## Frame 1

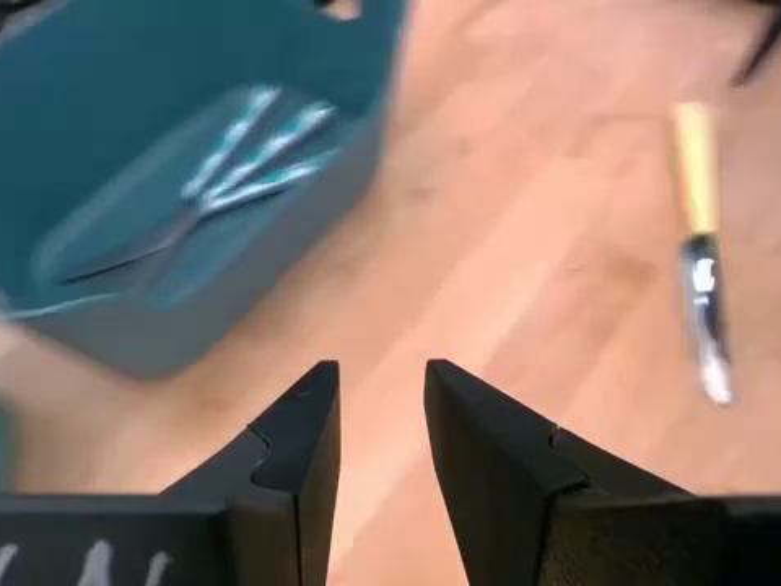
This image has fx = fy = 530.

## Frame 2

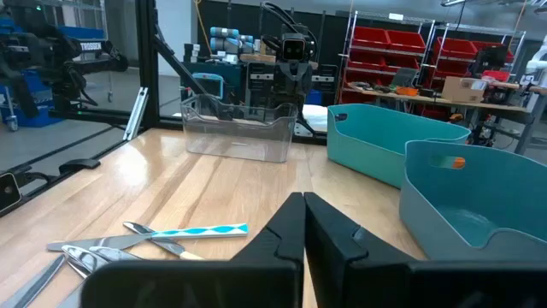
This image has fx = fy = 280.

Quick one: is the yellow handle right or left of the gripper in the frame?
left
